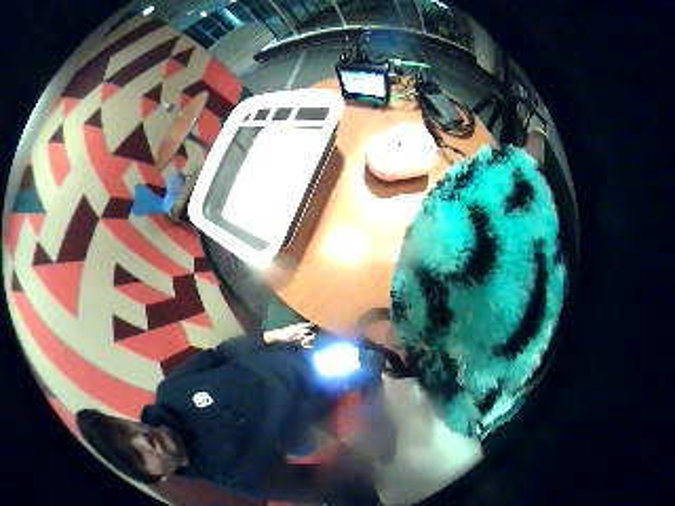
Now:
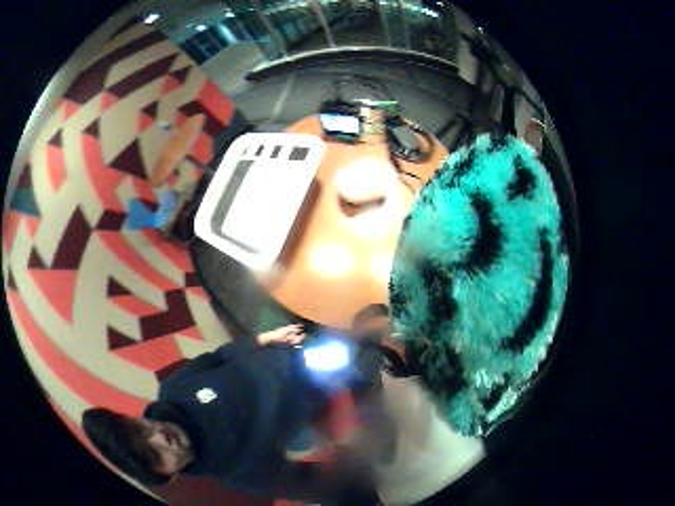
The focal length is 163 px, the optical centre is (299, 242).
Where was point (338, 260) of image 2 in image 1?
[361, 248]
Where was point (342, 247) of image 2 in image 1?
[367, 233]
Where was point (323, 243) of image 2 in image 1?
[344, 227]
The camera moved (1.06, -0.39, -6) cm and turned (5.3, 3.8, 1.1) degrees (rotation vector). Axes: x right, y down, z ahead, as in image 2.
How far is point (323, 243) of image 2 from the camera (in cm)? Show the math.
In image 1: (344, 227)
Lens distortion: small
Without the rotation = (344, 227) rotated by (-5.3, -3.8, -1.1) degrees = (332, 242)
Parallax in x = 332 − 323 = 9 px, too small to triangulate
Depth by eye ≈ 38.2 cm
